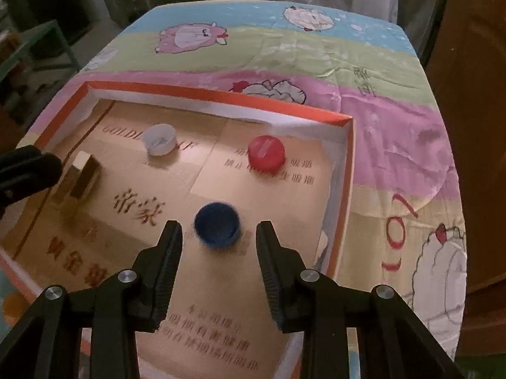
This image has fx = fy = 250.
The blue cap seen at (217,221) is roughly 3.1 cm across.
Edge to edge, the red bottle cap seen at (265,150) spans 2.9 cm.
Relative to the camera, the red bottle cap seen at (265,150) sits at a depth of 19.6 cm.
